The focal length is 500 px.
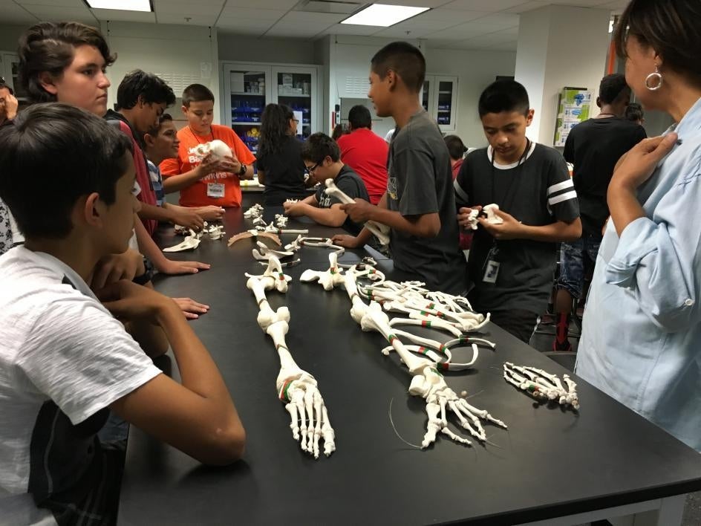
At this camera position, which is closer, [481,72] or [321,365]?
[321,365]

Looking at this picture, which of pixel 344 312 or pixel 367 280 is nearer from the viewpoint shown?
pixel 344 312

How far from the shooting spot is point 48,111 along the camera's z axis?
0.88 m

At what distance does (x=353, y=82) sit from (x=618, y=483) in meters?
7.33

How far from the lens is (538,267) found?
6.59 feet

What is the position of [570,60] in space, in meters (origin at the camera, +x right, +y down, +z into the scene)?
(2.42, -2.22, 5.52)

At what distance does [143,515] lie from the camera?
716 millimetres

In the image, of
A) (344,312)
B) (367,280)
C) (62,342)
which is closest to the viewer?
(62,342)

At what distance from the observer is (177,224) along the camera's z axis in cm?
262

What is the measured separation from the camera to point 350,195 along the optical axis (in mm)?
3055

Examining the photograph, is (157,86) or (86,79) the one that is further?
(157,86)

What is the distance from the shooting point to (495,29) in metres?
6.66

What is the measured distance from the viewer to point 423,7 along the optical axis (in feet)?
18.2

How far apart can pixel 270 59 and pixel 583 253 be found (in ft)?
20.7

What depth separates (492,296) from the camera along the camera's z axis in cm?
204

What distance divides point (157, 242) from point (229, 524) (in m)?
2.07

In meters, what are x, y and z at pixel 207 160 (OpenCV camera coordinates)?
(-0.85, -0.61, 3.00)

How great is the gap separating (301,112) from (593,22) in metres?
4.20

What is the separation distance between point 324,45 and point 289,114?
4.09 m

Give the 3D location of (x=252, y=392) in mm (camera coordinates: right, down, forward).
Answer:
(-206, 273, 1061)

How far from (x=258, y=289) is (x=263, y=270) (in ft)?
1.31

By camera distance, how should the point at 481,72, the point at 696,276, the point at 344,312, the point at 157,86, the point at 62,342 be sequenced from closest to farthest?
the point at 62,342, the point at 696,276, the point at 344,312, the point at 157,86, the point at 481,72

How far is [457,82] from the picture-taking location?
27.6 ft
